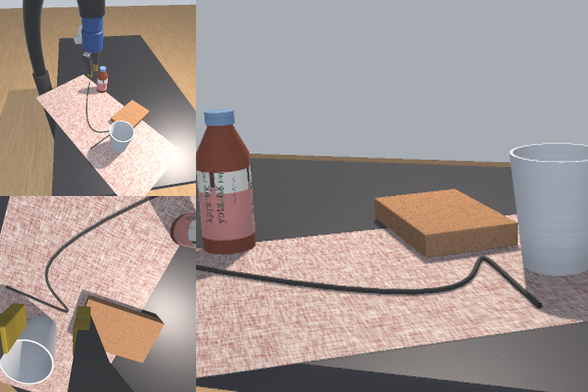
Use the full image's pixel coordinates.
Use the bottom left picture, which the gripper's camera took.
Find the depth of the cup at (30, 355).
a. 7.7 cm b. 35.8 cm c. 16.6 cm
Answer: b
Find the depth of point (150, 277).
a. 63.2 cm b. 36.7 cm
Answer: b
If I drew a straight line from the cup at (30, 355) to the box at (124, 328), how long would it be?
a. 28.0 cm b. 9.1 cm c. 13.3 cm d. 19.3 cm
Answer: d
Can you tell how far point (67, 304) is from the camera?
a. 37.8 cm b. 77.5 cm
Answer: a
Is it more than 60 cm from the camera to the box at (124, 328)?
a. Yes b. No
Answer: b
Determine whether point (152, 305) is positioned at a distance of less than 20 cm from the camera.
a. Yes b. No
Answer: b
